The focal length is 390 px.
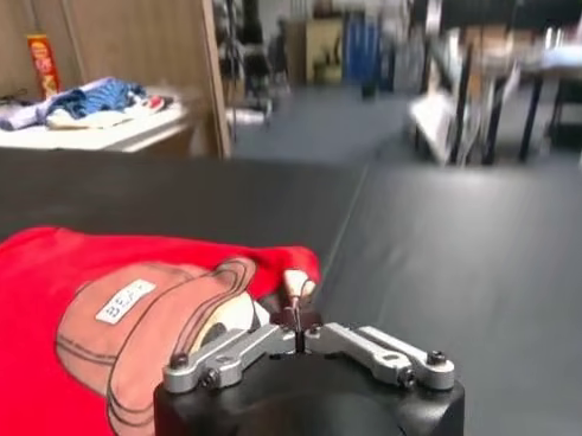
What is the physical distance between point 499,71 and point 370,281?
1.98 m

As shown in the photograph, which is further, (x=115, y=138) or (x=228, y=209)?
(x=115, y=138)

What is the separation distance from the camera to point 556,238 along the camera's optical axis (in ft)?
1.16

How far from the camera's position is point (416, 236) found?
0.37 metres

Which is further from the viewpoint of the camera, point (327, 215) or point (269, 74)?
point (269, 74)

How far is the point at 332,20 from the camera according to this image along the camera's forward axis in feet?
22.42

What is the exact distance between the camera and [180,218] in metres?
0.42

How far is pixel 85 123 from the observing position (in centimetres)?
85.0

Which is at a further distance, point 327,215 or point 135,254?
point 327,215

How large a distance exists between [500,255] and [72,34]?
1.57 metres

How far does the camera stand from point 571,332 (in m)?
0.25

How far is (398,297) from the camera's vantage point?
0.29 metres

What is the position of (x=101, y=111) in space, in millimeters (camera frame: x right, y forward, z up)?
(-440, 888, 245)

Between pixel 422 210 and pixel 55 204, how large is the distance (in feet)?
1.42

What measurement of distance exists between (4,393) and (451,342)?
0.855 ft

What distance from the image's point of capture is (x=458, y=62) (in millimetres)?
3347

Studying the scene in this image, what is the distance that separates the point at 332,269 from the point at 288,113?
4.86m

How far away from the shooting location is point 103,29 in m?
1.37

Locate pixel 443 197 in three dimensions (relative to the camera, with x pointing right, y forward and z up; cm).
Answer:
(16.9, 43.9, 2.3)

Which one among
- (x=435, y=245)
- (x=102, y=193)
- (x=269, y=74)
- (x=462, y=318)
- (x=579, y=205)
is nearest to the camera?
(x=462, y=318)

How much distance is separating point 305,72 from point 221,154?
659.4 cm

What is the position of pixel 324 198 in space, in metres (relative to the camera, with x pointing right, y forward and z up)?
(0.038, 0.452, 0.022)

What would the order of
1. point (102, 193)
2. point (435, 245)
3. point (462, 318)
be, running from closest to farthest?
1. point (462, 318)
2. point (435, 245)
3. point (102, 193)
